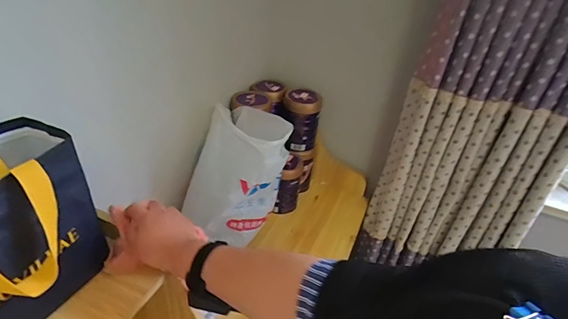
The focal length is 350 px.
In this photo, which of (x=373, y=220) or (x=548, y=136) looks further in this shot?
(x=373, y=220)

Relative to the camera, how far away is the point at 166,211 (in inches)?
23.20

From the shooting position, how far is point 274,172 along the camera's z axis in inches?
36.14

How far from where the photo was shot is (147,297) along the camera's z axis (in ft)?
1.852

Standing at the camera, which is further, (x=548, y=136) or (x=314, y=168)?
(x=314, y=168)

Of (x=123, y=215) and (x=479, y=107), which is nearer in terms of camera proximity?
(x=123, y=215)

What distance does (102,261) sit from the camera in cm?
57.7

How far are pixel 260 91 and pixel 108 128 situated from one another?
534mm

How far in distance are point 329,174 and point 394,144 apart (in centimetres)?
30.1

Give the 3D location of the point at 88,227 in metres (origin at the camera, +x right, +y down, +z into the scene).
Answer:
(-0.304, 0.106, 0.538)

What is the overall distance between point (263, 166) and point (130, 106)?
0.383m

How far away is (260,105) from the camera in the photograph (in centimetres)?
113.8

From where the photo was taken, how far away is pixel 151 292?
571 millimetres

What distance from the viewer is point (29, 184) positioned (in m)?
0.398

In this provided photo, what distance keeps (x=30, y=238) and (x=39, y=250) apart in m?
0.024

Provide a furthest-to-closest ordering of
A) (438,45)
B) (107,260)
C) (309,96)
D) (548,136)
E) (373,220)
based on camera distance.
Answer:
(373,220) > (309,96) > (438,45) > (548,136) > (107,260)

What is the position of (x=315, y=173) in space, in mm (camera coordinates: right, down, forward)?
(126, 57, 1402)

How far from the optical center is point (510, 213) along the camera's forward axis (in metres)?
1.049

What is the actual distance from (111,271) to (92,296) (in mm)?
46

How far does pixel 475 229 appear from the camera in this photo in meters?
1.157

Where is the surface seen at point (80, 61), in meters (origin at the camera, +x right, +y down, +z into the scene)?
(-0.478, -0.230, 0.814)

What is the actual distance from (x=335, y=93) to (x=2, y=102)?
1.208 meters

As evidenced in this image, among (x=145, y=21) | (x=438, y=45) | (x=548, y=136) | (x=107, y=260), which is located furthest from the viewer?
(x=438, y=45)
